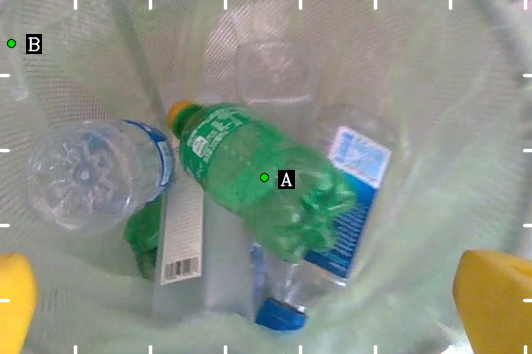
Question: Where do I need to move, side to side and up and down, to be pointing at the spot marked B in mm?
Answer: Left 119 millimetres; up 13 millimetres.

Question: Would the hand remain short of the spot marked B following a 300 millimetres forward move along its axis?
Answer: Nope.

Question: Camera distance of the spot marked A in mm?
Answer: 234 millimetres.

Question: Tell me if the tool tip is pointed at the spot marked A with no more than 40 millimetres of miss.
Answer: Nope.

